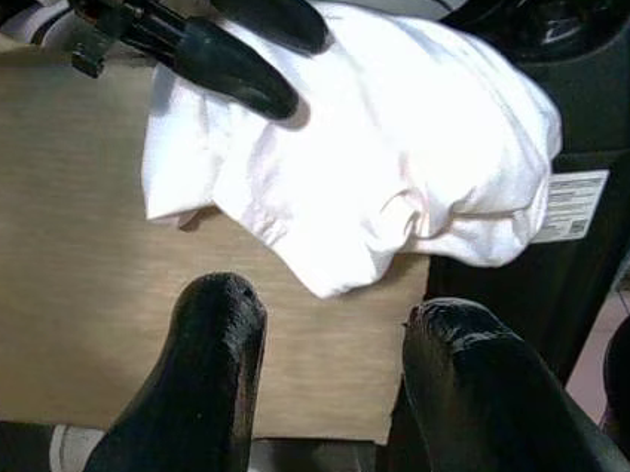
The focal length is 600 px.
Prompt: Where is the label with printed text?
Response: On the black object at the right

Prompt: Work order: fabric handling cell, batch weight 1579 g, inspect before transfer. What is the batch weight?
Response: 1579 g

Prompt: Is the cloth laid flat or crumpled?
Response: The cloth is crumpled.

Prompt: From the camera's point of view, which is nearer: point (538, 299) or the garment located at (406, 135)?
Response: The garment located at (406, 135) sits closer.

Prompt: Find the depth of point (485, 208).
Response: It's 28.5 cm away.

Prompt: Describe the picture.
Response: A crumpled white cloth lies across a brown surface and a black object, with black gripper fingers in the foreground and another black gripper reaching in from the top left.

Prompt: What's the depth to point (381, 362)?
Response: The depth is 38.6 cm.

